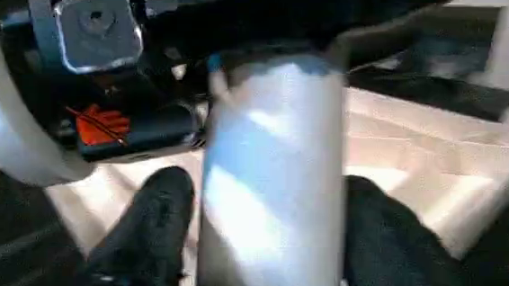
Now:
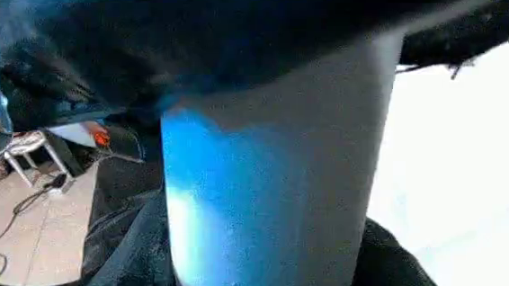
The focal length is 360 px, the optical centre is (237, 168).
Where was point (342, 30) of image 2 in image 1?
on the gripper
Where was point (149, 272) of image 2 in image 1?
on the gripper
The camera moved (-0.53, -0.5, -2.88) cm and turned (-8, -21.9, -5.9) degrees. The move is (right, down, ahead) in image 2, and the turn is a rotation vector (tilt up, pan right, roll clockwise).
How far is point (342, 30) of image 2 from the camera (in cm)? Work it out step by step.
Same point in image 1: it moves with the camera, so can't triangulate
Depth by eye ≈ 4.4 cm
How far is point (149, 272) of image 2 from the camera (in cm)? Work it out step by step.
Same point in image 1: it moves with the camera, so can't triangulate
Depth by eye ≈ 6.8 cm
